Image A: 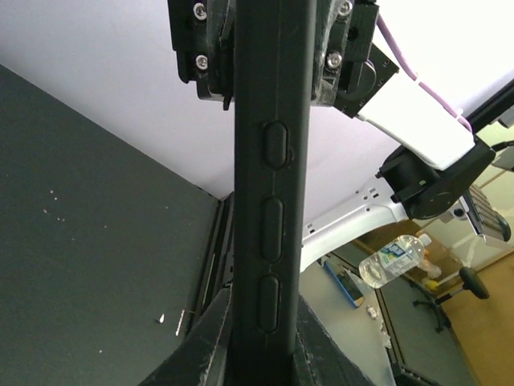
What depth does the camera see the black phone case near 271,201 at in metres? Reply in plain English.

Seen from the camera, the black phone case near 271,201 lies at a depth of 0.059 meters.

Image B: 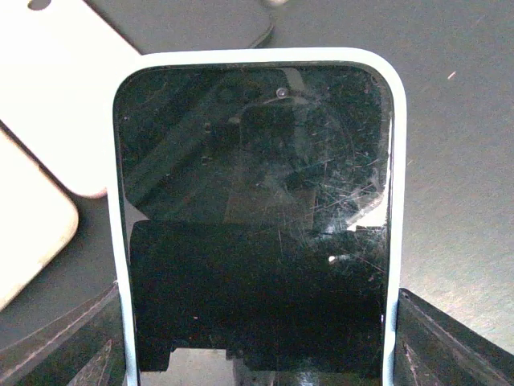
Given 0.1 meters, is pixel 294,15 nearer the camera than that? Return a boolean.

false

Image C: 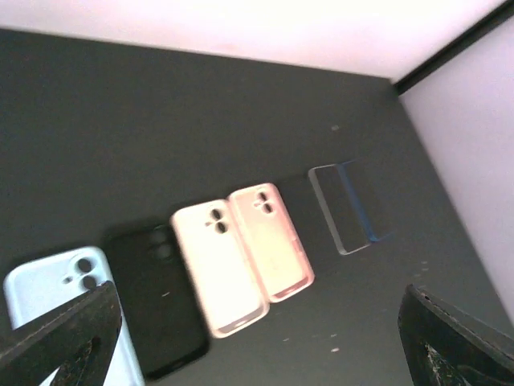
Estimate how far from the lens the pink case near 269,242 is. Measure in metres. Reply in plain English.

The camera sees the pink case near 269,242 at a depth of 0.421 meters.

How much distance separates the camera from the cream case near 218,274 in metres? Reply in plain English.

The distance from the camera to the cream case near 218,274 is 0.367 meters.

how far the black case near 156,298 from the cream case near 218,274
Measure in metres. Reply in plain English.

The black case near 156,298 and the cream case near 218,274 are 0.074 meters apart.

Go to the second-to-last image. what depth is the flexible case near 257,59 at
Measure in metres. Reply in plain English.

The flexible case near 257,59 sits 0.075 meters from the camera.

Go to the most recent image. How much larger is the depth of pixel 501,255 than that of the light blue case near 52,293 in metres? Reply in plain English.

Measured from the camera, pixel 501,255 sits behind the light blue case near 52,293 by 0.448 meters.

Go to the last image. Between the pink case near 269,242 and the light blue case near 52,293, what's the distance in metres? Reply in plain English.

Going straight from the pink case near 269,242 to the light blue case near 52,293 covers 0.246 meters.

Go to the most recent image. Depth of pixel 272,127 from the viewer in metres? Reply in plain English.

The z-distance from the camera to pixel 272,127 is 0.511 meters.

